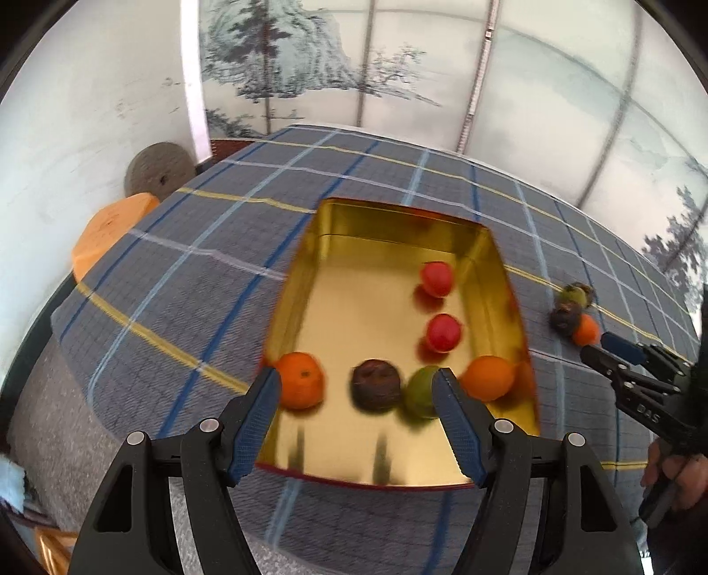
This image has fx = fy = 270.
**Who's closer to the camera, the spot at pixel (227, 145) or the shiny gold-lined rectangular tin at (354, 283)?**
The nearer one is the shiny gold-lined rectangular tin at (354, 283).

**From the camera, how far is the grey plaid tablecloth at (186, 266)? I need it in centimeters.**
24.9 centimeters, roughly.

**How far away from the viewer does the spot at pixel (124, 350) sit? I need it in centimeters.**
The spot at pixel (124, 350) sits about 18.1 centimeters away.

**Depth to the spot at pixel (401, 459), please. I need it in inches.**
Roughly 6.3 inches from the viewpoint.

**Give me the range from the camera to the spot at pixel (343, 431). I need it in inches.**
Somewhere near 6.7 inches.

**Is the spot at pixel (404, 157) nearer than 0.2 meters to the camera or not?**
No.

